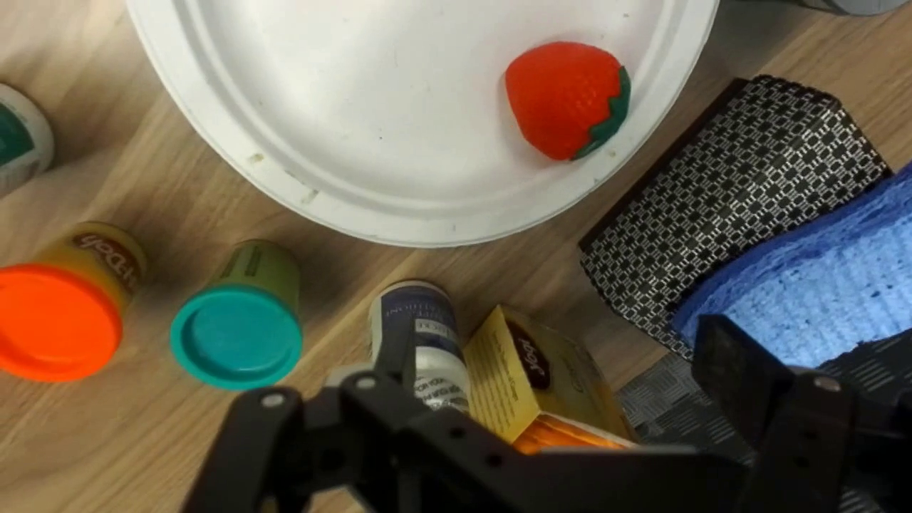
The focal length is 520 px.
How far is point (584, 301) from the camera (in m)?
0.30
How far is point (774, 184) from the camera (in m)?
0.20
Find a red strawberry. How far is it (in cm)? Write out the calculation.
Position in the image: (562, 100)
Edges: (516, 119), (627, 74)
Size in the image = sqrt((627 - 516)**2 + (119 - 74)**2) = 120 px
Actual size ~ 4.7 cm
Depth = focal length * actual size / size in the image = 520 * 4.7 / 120 = 20.4 cm
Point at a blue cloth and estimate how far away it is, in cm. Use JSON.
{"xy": [819, 278], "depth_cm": 20.1}
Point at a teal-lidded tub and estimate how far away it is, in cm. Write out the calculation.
Position in the image: (239, 339)
Edges: (199, 380), (298, 269)
Size in the image = sqrt((298 - 199)**2 + (380 - 269)**2) = 149 px
Actual size ~ 6.3 cm
Depth = focal length * actual size / size in the image = 520 * 6.3 / 149 = 22.0 cm
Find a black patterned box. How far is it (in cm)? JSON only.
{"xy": [734, 185], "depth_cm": 20.7}
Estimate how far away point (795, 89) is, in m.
0.21
